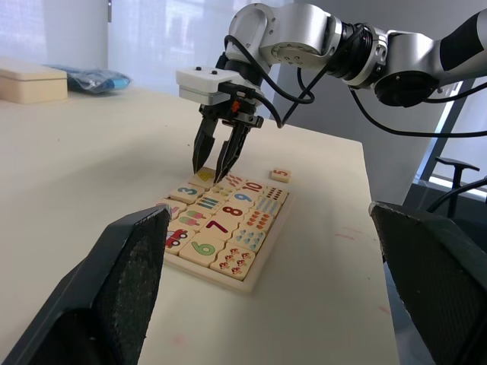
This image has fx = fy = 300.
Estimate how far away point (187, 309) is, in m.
0.193
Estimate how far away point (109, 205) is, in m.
0.283
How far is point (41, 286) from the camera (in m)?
0.187
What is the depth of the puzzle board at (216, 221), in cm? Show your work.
Physical size ≈ 12.1 cm
Endpoints: (162, 200), (273, 244)
Apparent size = √((273 - 162)² + (244 - 200)²) = 119 px
Distance = focal length × physical size / apparent size = 300 × 12.1 / 119 = 30.5 cm
